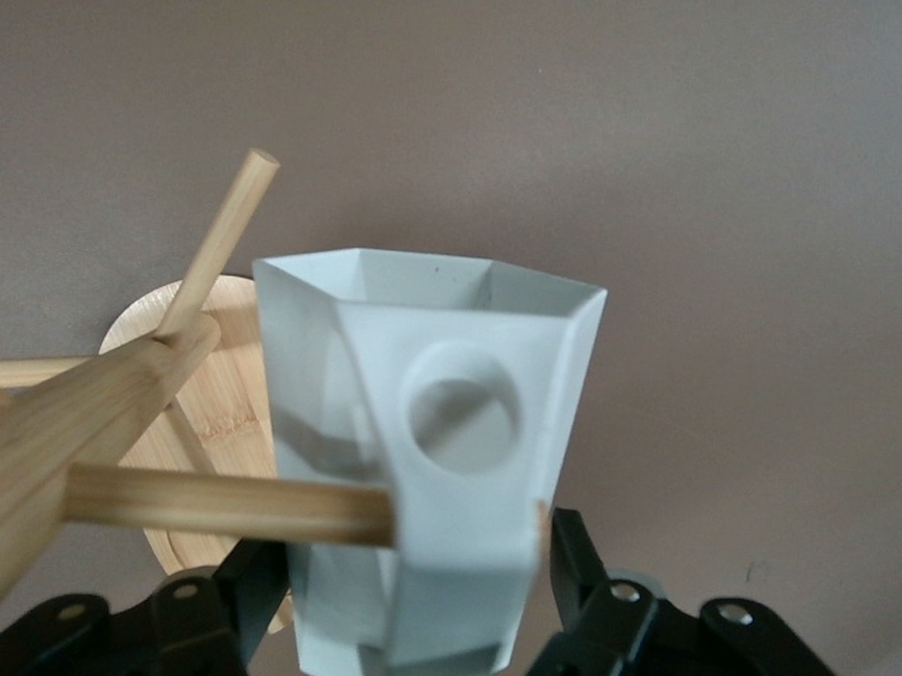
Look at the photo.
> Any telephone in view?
no
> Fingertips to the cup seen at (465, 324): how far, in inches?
around 3.2 in
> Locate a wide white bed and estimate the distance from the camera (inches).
not in view
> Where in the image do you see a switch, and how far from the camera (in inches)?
not found
